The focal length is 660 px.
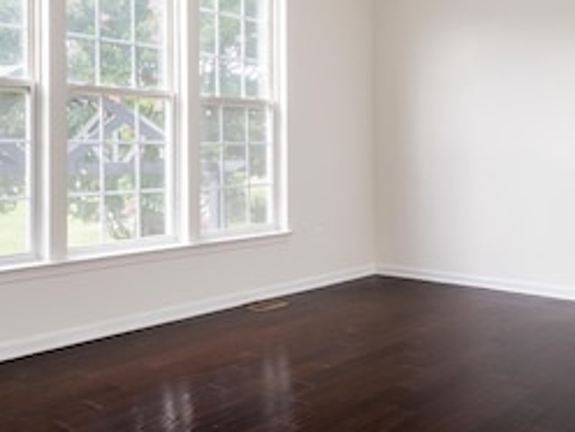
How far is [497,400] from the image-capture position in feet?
9.70

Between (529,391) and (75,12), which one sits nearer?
(529,391)

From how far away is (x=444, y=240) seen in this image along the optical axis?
5557 mm

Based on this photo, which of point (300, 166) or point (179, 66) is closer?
point (179, 66)

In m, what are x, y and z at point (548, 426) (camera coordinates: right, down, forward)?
(1.05, 0.83, 2.69)

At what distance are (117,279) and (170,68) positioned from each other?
1.42 m

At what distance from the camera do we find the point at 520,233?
508cm

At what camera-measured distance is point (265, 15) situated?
198 inches

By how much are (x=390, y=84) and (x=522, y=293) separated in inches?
83.0

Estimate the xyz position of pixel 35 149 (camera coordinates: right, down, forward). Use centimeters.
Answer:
(-139, -38, 368)

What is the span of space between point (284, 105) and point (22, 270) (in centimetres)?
234

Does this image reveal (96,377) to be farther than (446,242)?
No

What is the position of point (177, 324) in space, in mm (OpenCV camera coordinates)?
(-699, 673, 4333)

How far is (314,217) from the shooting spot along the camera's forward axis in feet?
17.8

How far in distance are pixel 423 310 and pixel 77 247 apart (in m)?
2.33

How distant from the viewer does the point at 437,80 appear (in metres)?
5.47

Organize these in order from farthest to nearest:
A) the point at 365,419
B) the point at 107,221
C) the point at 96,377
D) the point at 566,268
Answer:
the point at 566,268, the point at 107,221, the point at 96,377, the point at 365,419

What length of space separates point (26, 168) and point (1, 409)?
1326 mm

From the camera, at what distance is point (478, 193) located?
5.29m

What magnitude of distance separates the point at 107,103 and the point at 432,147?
2.80 meters

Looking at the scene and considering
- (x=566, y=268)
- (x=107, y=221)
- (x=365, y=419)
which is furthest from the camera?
(x=566, y=268)

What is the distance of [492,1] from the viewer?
16.6 ft

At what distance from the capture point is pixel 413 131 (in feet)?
18.6
